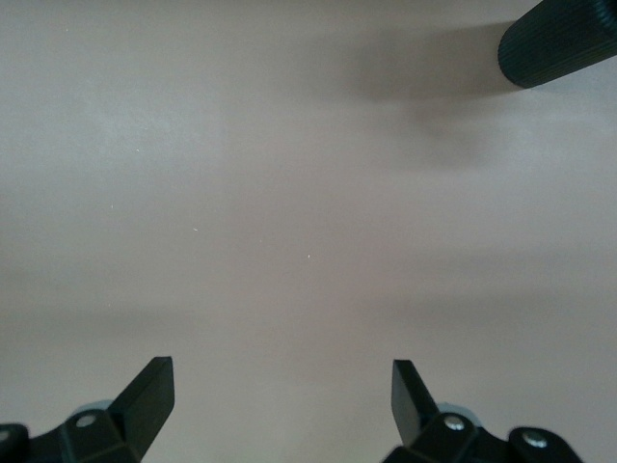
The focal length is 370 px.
If I'm looking through this camera, how far away is the surface at (229, 298)? Answer in a sentence.
=> The depth of the surface at (229, 298) is 587 mm.
What's the 3D distance the surface at (271, 214) to the surface at (144, 114)? Answer in a sentence.
=> The Euclidean distance from the surface at (271, 214) to the surface at (144, 114) measures 235 mm.
Camera-to-surface at (117, 68) range? Answer in a sentence.
=> In camera coordinates, the surface at (117, 68) has a depth of 530 mm.
Depth estimate for the surface at (226, 186), please. Answer in a sentence.
=> From where the picture was taken, the surface at (226, 186) is about 558 mm away.
depth from camera for the surface at (362, 340)
Answer in a sentence.
=> The range from the camera to the surface at (362, 340) is 598 mm.
Depth estimate for the surface at (271, 214), please. Answer in a sentence.
=> The camera sees the surface at (271, 214) at a depth of 565 mm.
Determine whether the surface at (144, 114) is positioned at a distance of less than 260 mm from the camera. Reply YES or NO.
=> NO
